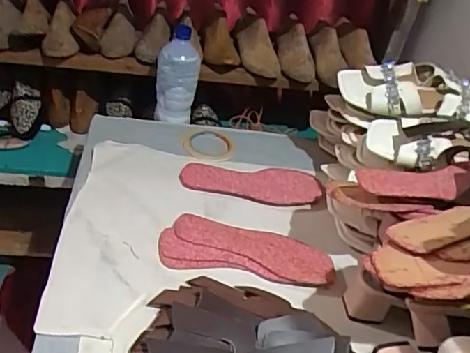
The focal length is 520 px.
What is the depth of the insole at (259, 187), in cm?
90.8
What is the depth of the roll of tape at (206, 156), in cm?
100.2
